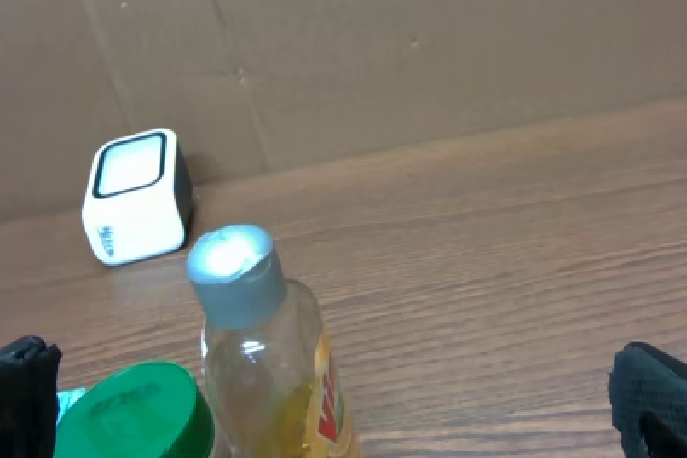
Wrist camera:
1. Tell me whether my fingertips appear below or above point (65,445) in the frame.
above
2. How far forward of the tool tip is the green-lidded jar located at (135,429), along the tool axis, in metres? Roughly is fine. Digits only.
0.09
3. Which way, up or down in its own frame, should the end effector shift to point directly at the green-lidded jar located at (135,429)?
down
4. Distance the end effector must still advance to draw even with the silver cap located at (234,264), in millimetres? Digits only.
82
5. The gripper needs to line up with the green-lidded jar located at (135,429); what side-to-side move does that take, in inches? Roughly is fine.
left: 4
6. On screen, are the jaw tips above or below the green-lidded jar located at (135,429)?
above
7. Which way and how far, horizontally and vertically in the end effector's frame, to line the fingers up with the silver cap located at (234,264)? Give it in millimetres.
left: 38, down: 35
